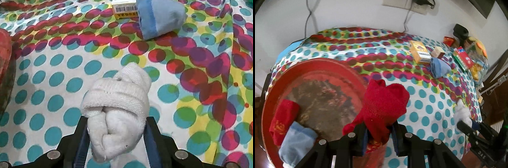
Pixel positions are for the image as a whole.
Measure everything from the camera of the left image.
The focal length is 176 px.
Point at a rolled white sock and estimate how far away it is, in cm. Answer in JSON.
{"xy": [117, 105], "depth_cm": 10.6}
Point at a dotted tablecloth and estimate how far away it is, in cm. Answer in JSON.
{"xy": [203, 99], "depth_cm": 17.3}
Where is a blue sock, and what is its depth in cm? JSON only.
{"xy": [159, 17], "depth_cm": 22.1}
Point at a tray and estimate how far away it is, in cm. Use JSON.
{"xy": [3, 82], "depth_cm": 21.2}
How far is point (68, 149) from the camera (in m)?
0.082
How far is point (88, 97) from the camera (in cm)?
11.3
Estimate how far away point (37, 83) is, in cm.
24.3
